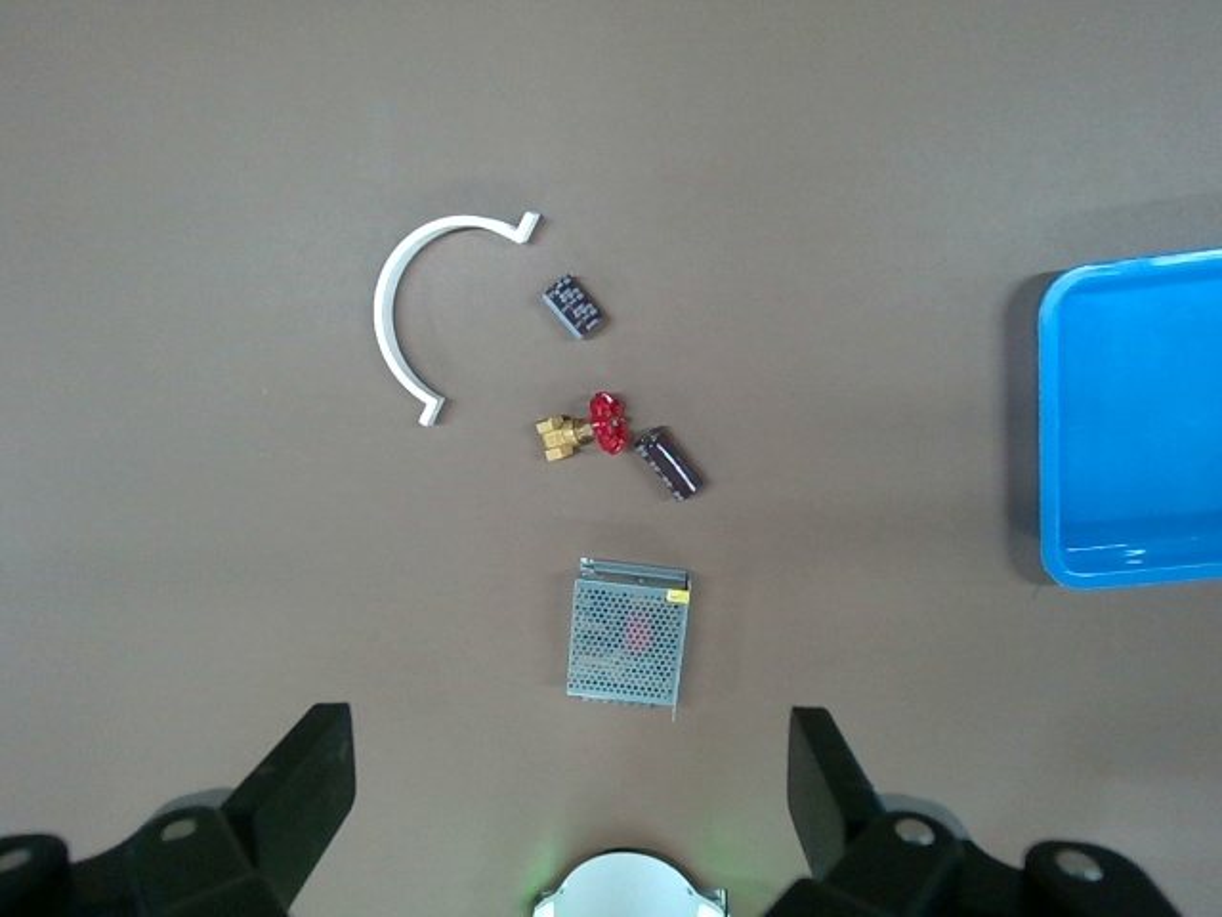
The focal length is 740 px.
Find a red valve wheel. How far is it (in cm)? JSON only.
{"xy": [608, 419], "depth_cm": 59.9}
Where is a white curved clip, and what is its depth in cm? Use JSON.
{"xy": [392, 272], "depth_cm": 61.3}
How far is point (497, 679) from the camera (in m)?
0.701
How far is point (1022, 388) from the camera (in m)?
0.614
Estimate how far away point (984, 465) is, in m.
0.629
